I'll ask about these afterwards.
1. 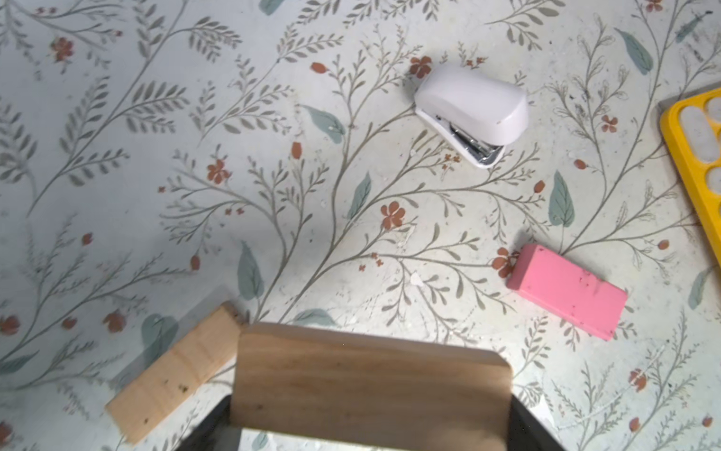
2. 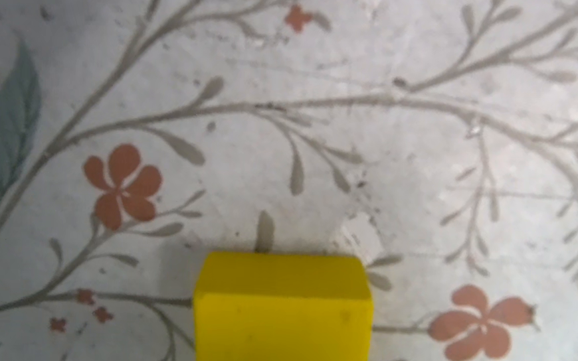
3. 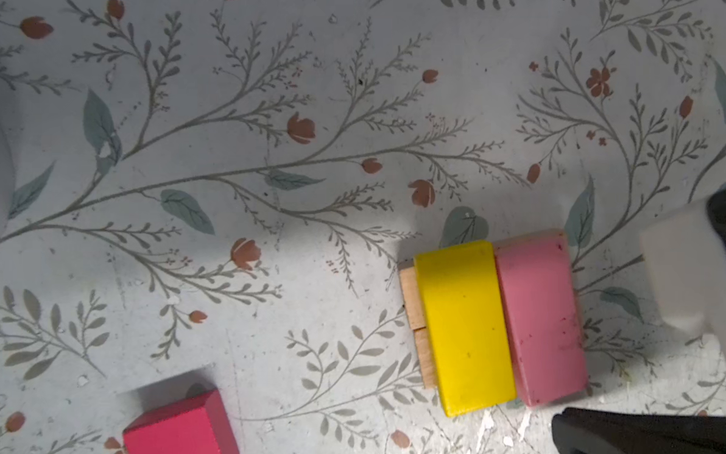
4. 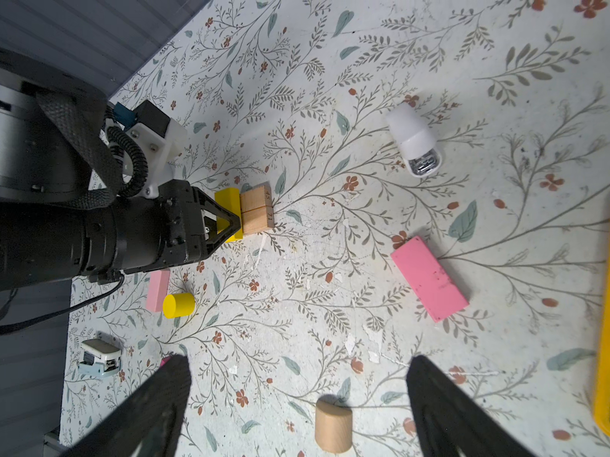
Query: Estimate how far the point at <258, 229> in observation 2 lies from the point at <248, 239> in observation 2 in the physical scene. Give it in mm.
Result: They're about 3 mm apart.
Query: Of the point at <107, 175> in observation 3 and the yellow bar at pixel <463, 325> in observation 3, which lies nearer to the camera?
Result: The yellow bar at pixel <463, 325> in observation 3, it seems.
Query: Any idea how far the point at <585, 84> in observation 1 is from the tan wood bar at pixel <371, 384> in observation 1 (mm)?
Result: The distance is about 227 mm.
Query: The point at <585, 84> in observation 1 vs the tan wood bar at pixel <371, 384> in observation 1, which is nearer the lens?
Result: Going with the tan wood bar at pixel <371, 384> in observation 1.
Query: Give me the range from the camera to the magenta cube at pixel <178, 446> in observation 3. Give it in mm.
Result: That's 172 mm.
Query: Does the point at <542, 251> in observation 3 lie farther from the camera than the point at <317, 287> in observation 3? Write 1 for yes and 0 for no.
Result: 0
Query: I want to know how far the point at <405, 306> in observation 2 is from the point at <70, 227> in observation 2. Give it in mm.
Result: About 68 mm apart.
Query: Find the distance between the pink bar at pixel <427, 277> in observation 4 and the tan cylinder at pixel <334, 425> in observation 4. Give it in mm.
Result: I'd say 149 mm.
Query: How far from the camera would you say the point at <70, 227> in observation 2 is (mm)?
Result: About 86 mm from the camera.
